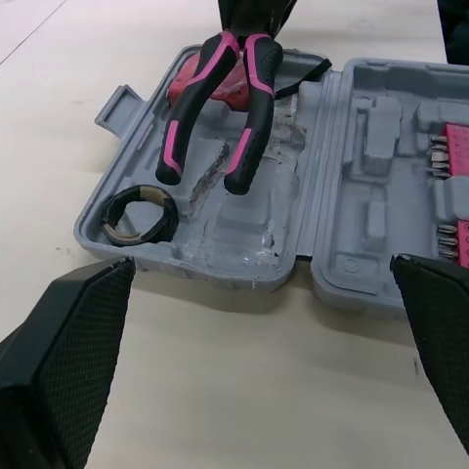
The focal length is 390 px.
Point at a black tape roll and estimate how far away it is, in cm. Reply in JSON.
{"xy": [162, 232], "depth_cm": 21.7}
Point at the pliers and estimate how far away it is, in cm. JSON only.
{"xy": [219, 58], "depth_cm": 22.3}
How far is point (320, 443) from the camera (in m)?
0.164
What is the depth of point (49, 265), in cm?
23.6
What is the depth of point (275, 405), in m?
0.175
